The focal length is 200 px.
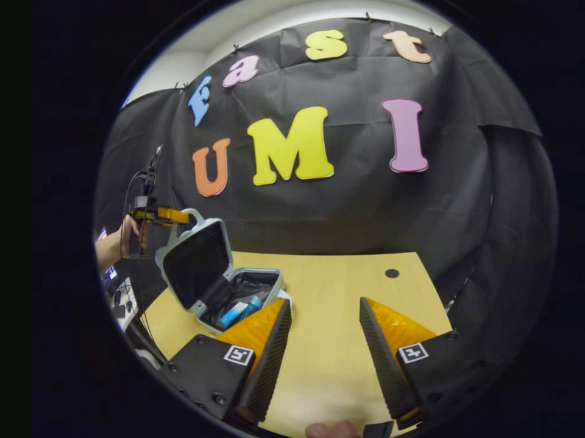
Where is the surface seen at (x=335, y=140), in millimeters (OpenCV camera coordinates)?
(154, -349, 706)

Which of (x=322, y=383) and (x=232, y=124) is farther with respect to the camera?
(x=232, y=124)

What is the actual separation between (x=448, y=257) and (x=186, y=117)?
158.1 centimetres

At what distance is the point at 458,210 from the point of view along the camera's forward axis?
2.032 feet

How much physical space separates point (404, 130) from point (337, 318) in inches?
30.57

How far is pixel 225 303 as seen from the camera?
58.9cm

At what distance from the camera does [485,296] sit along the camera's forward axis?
56.1cm

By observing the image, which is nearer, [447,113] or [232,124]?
[447,113]

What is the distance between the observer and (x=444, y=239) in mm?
678

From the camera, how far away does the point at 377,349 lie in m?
0.078

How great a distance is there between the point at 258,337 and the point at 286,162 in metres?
0.787

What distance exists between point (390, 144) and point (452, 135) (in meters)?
0.280

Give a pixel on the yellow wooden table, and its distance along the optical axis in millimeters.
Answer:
[336, 286], 660 millimeters

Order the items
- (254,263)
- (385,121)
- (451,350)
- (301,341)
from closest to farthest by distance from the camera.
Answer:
(451,350) → (301,341) → (385,121) → (254,263)

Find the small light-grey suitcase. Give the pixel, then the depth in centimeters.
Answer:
(251, 277), 71.2 centimeters

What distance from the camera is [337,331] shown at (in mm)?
453

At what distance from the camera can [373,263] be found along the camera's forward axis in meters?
0.754

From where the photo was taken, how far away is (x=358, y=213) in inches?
30.19

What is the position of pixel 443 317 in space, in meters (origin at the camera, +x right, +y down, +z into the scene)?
(0.424, 0.316, 0.381)
